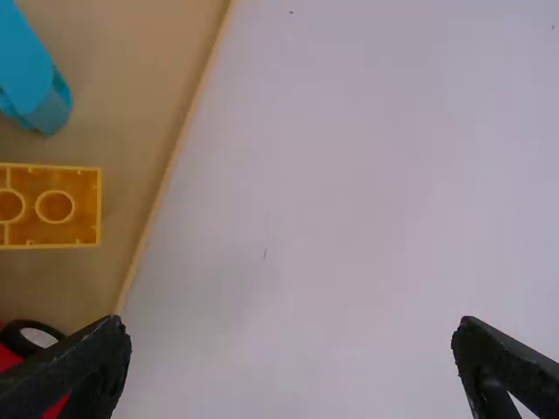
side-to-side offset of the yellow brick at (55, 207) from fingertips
Left: 91 mm.
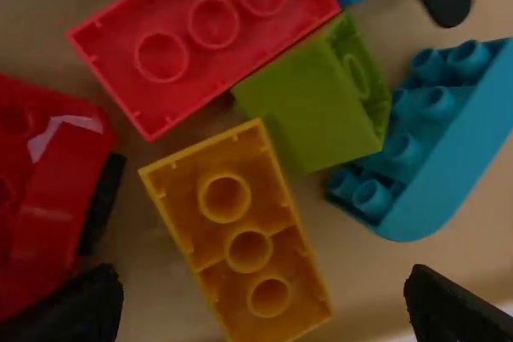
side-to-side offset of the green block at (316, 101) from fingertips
Right: 14 mm.
